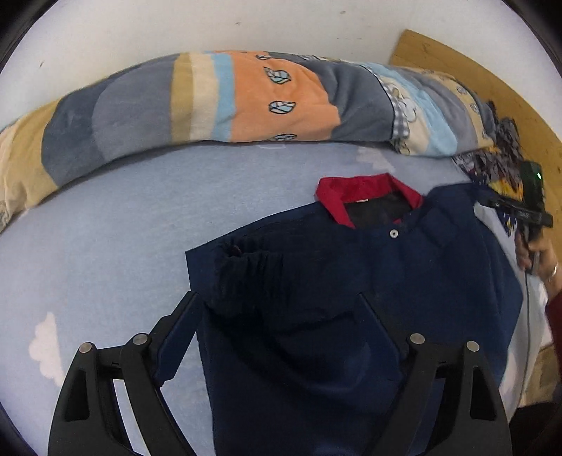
Q1. is the camera less than 9 cm away from point (126, 195)
A1. No

Q2. What's the depth of point (391, 139) in this frame? Tell me briefly.
A2. 35.8 cm.

Q3. Depth estimate for point (128, 297), please. Tell me briefly.
A3. Roughly 15.5 cm from the viewpoint.

Q4. Which is farther from the spot the photo was taken from, point (143, 233) or point (268, 102)? Tell me briefly.
A4. Point (268, 102), I'd say.

Q5. Is the distance from the camera to point (182, 374) greater than the distance to point (254, 60)?
A5. No

